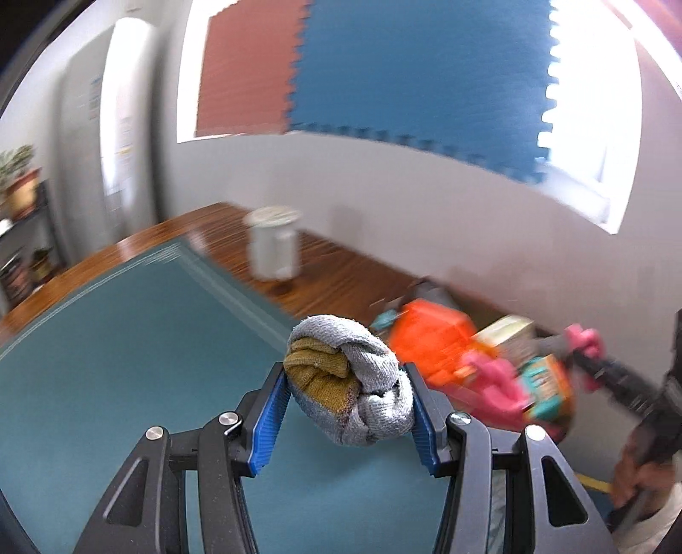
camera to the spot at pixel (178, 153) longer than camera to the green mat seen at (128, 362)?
yep
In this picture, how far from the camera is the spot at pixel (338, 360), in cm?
9.4 cm, roughly.
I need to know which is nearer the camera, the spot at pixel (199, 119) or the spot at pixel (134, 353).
The spot at pixel (134, 353) is the nearer one.
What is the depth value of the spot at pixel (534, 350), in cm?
Roughly 25.0 cm.
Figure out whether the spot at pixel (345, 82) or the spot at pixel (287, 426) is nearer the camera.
I'd say the spot at pixel (287, 426).
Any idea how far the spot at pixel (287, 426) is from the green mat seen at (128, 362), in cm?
Roughly 23.1 cm.
